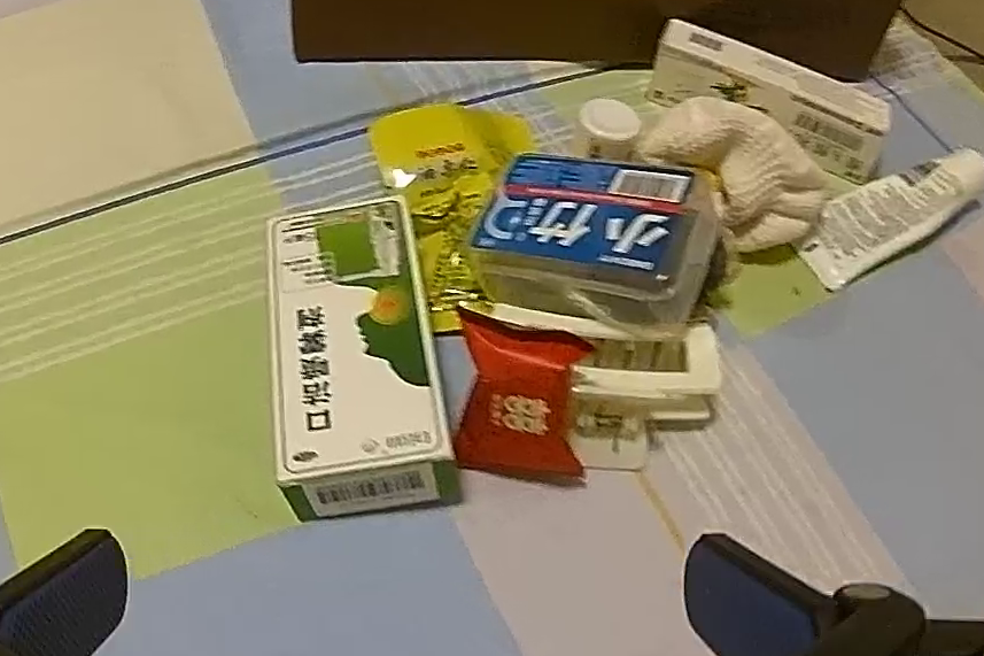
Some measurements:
Q: For the blue label to end up at the yellow sachet, does it shift right or left?
A: left
Q: Taking the blue label as reference, does the green-and-white medicine box at column 359, row 367 lie to the right or left of it in the picture?
A: left
Q: As the frame is displayed, does the blue label sit down or up from the green-and-white medicine box at column 359, row 367?
A: up
Q: So in this shot, is the white clip right or left of the green-and-white medicine box at column 359, row 367?
A: right
Q: Would a person carrying the red packet over to the green-and-white medicine box at column 359, row 367 have to move it toward the right or the left side of the photo?
A: left
Q: Does the green-and-white medicine box at column 359, row 367 come in narrower than 3 centimeters?
A: No
Q: Image-space vertical direction of the yellow sachet relative to the green-and-white medicine box at column 359, row 367: up or down?
A: up
